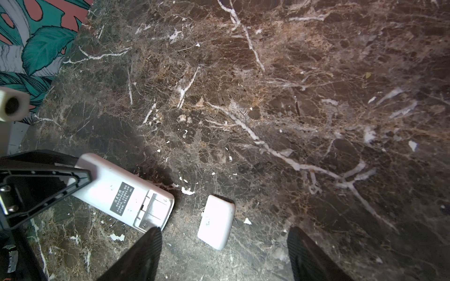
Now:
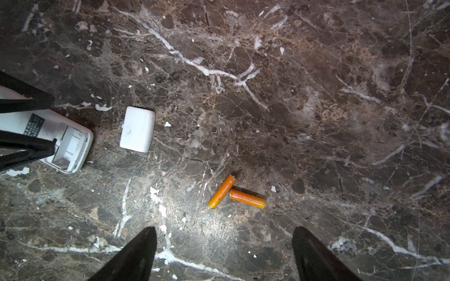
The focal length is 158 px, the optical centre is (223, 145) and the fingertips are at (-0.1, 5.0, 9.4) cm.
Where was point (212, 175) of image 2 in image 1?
out of view
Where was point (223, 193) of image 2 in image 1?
out of view
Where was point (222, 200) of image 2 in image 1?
out of view
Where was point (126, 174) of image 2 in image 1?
[199, 270]
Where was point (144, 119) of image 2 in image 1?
[225, 213]
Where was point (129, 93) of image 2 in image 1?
[211, 180]
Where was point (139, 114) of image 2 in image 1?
[220, 206]
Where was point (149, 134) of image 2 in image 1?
[227, 231]
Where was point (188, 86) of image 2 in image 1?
[273, 180]
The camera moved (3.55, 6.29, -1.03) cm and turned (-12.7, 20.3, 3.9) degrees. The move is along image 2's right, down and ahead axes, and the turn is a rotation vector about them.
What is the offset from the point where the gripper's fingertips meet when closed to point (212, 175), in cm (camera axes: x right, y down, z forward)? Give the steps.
Match in image 1: out of view, so can't triangulate
Depth by eye ≈ 19.4 cm
Right of the camera ≈ -1.3 cm
Down from the camera ≈ 3.4 cm
Offset = (right, down, depth) − fingertips = (-1.3, 3.4, 19.4) − (-0.1, 5.0, 9.4) = (-1.2, -1.6, 10.0) cm
Between the fingers? no
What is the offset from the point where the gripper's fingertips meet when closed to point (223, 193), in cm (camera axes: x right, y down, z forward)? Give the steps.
Match in image 1: out of view, so can't triangulate
Depth by eye ≈ 18.4 cm
Right of the camera ≈ 0.1 cm
Down from the camera ≈ 5.2 cm
Offset = (right, down, depth) − fingertips = (0.1, 5.2, 18.4) − (-0.1, 5.0, 9.4) = (0.2, 0.2, 9.0) cm
Between the fingers? no
